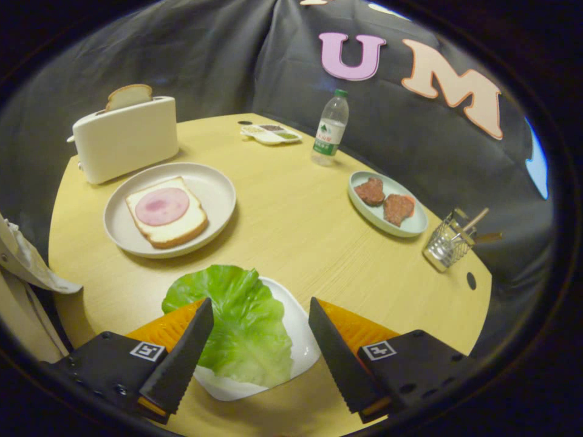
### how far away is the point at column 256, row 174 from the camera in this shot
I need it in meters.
Close to 0.401 m.

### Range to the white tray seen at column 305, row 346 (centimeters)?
Around 16.6 cm.

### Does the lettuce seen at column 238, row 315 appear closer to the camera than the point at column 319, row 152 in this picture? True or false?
true

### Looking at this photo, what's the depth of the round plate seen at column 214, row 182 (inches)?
I'd estimate 12.6 in.

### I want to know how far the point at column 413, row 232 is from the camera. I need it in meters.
Depth: 0.331 m.

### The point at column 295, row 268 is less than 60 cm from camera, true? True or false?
true

